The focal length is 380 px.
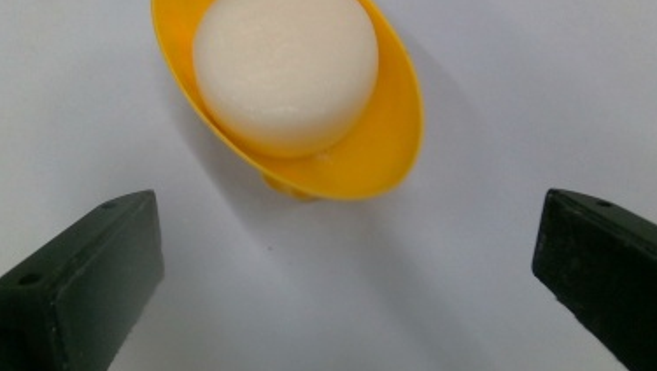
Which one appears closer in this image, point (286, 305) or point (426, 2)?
point (286, 305)

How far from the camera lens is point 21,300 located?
0.053 meters

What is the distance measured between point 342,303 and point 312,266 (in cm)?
2.0

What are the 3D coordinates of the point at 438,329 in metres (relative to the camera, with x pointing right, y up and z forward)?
(0.047, -0.061, 0.165)

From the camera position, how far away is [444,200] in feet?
0.582

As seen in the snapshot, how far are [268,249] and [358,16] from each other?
10.4 centimetres

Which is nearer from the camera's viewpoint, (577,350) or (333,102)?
(333,102)

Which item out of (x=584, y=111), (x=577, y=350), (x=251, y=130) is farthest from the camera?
(x=584, y=111)

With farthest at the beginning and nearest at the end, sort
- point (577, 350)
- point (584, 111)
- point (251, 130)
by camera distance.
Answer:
point (584, 111) > point (577, 350) > point (251, 130)

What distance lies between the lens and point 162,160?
18.1 cm

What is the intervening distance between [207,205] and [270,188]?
31 millimetres

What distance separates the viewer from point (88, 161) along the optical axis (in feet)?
0.592

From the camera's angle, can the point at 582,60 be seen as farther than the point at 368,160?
Yes

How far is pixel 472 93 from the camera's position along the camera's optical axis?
0.622ft

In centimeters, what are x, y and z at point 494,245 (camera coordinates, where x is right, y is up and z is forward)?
(7.4, -2.7, 17.3)

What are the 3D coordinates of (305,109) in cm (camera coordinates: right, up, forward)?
(-0.8, 2.6, 12.7)

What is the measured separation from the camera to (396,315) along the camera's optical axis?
6.53 inches

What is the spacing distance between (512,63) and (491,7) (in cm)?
3.4

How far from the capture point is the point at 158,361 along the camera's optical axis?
160mm

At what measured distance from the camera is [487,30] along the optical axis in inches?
7.77

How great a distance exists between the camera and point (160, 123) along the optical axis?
18.5 cm

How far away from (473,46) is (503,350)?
144 mm

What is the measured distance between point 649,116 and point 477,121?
8.1cm
